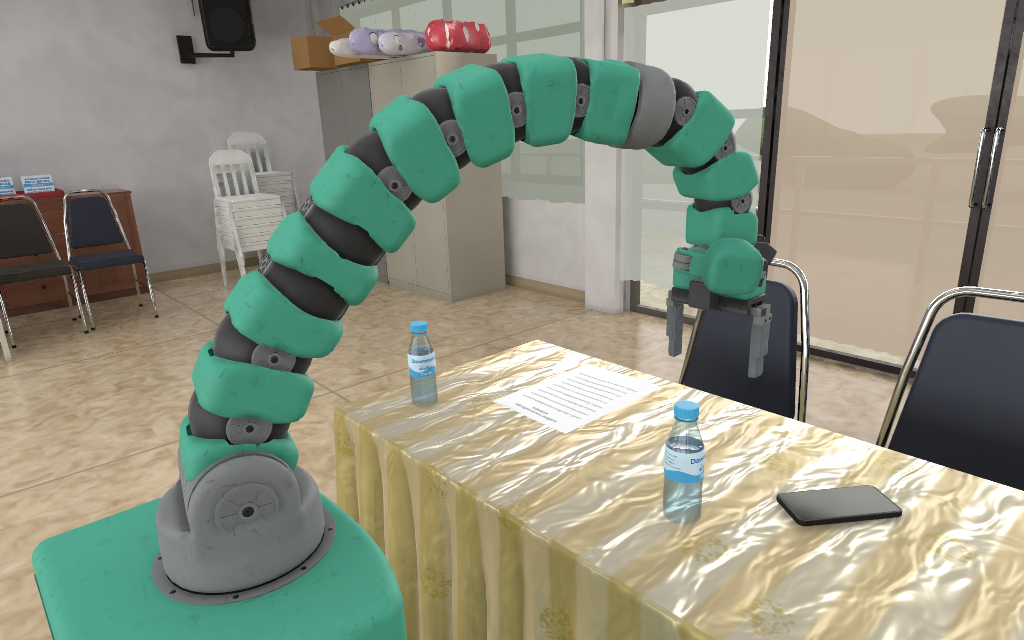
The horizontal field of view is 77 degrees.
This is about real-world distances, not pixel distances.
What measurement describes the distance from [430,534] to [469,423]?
21.8cm

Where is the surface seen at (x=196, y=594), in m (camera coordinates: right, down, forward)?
(-0.308, 0.268, 0.633)

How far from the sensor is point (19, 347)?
4253mm

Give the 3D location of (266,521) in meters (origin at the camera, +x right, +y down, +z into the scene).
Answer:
(-0.239, 0.196, 0.630)

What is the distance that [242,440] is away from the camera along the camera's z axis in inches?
24.86

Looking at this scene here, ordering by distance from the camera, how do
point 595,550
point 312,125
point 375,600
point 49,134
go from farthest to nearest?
point 312,125 > point 49,134 > point 595,550 > point 375,600

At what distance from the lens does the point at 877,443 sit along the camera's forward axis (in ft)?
4.986

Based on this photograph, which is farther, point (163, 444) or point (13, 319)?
point (13, 319)

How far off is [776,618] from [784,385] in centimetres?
103.3

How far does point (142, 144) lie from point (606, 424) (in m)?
5.891

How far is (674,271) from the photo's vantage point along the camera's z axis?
870 mm

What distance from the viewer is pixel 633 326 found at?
422.6 centimetres

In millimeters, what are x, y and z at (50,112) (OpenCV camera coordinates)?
(-3714, -1670, 5219)

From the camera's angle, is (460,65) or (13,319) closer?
(460,65)

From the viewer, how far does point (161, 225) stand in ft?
19.416

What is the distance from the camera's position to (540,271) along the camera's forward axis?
509.2 centimetres

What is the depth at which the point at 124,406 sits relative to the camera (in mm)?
3265

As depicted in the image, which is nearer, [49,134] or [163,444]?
[163,444]

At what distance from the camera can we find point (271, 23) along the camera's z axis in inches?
244.63

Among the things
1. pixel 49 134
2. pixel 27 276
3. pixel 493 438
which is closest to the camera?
pixel 493 438

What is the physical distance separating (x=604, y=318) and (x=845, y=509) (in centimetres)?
351.1

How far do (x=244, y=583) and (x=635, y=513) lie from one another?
541mm

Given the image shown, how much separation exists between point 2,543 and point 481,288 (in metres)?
3.409
